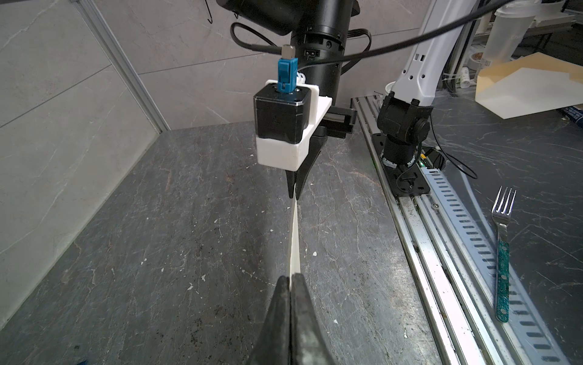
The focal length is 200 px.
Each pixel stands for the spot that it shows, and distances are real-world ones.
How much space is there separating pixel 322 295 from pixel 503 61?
82.1 centimetres

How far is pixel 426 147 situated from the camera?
496mm

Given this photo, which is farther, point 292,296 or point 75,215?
point 75,215

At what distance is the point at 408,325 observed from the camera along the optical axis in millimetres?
278

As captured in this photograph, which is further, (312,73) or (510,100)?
(510,100)

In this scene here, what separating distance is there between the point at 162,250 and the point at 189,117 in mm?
527

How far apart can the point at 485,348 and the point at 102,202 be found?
812mm

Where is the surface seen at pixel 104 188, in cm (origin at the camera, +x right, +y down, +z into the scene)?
(-52.6, 4.2, 57.3)

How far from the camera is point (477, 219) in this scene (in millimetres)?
361

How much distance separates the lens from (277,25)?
17.4 centimetres

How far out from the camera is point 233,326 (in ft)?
1.007

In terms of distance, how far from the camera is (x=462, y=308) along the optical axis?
0.288 meters

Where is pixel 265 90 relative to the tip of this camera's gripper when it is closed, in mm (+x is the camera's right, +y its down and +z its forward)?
(-17, -103, 43)

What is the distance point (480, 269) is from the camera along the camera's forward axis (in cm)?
30.9

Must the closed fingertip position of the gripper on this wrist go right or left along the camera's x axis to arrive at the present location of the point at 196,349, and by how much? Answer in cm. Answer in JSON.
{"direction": "left", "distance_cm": 13.7}

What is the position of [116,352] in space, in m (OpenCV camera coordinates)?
(-0.263, 0.253, 0.307)

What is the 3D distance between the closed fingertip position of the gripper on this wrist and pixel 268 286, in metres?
0.276

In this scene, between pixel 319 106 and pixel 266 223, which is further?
pixel 266 223

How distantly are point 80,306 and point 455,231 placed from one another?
26.49 inches

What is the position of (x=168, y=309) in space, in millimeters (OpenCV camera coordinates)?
(-203, 211, 337)

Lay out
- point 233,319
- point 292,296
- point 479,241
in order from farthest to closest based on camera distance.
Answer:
point 479,241 → point 233,319 → point 292,296

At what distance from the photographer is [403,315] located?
286mm

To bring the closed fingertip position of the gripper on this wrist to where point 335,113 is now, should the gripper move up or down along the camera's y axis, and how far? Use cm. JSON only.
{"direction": "up", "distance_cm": 10.5}

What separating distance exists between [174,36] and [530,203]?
930mm

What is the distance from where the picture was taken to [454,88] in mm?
635

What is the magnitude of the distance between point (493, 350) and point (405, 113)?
32.8cm

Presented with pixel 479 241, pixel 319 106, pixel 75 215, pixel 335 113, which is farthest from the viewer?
pixel 75 215
